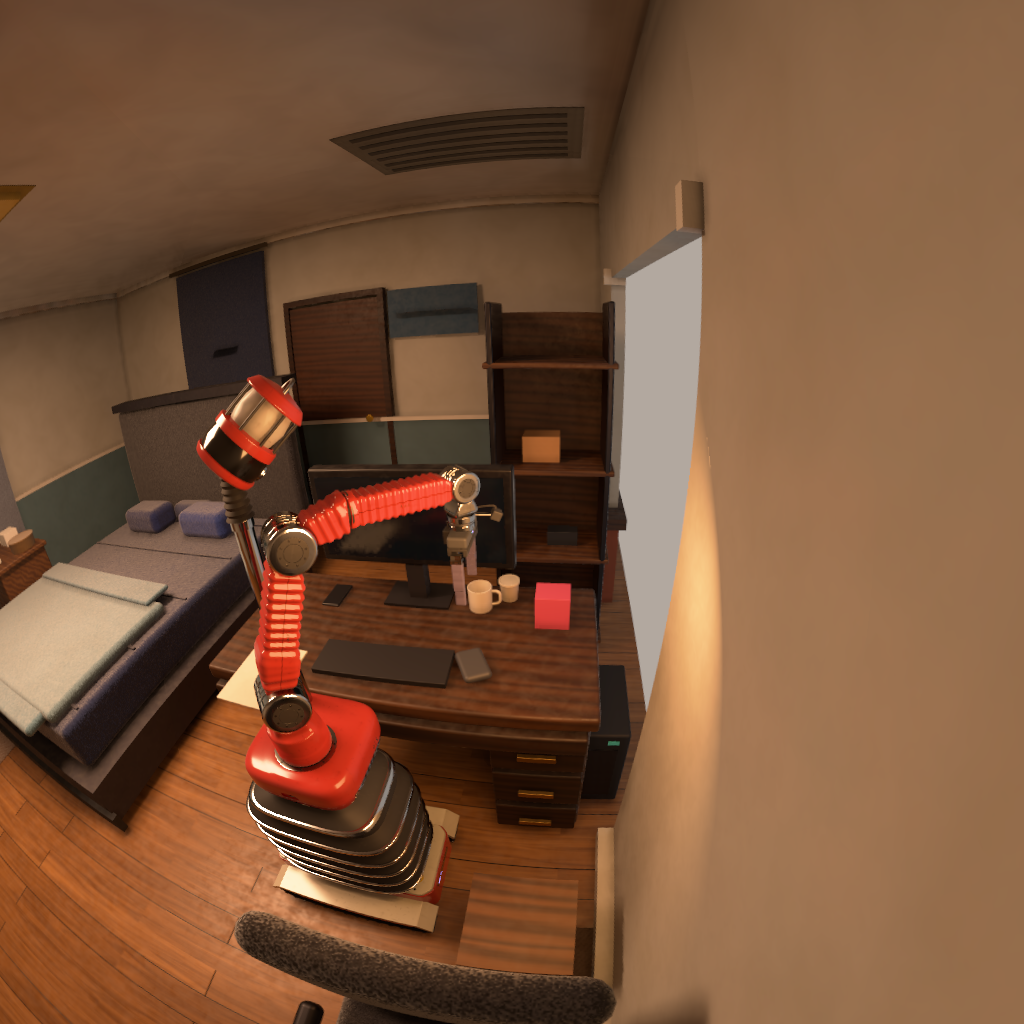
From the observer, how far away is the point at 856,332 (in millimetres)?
285

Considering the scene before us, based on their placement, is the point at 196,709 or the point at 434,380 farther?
the point at 434,380

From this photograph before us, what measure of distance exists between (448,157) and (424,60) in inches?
41.33

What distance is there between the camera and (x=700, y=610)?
0.749m

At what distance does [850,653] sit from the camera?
295 mm

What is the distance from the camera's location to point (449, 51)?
89.4cm

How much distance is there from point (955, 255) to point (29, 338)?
542.6 cm

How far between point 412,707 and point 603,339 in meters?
1.796

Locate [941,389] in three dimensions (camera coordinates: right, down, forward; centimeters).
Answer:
(27.0, -7.7, 19.3)

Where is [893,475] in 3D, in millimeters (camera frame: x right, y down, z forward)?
(276, -26, 253)

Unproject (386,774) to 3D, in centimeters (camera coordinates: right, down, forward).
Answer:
(-35.2, 73.7, 111.9)

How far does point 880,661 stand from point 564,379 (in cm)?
216.2

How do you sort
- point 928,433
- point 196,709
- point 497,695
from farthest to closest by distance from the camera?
point 196,709 > point 497,695 > point 928,433

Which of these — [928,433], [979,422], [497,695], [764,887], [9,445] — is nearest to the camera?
[979,422]

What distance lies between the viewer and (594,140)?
1.689m

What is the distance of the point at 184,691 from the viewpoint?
1.852m

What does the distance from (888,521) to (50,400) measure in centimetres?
544.2

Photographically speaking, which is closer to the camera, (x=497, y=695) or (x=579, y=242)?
(x=497, y=695)

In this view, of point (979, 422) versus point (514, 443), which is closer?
point (979, 422)

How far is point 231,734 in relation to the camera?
6.198 ft

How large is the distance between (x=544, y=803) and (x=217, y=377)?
425.3cm

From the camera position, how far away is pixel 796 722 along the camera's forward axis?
0.366m

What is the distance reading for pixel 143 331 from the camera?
11.482 feet
